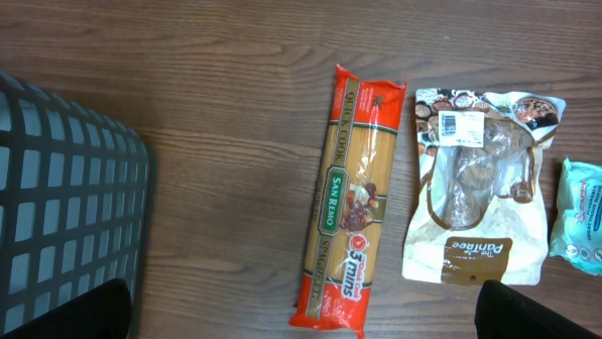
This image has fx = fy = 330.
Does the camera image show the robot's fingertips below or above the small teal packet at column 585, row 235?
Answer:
Below
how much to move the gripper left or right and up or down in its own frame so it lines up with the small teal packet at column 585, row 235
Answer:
Right: 31.5 centimeters, then down: 13.7 centimeters
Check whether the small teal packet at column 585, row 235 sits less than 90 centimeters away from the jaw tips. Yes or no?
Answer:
Yes
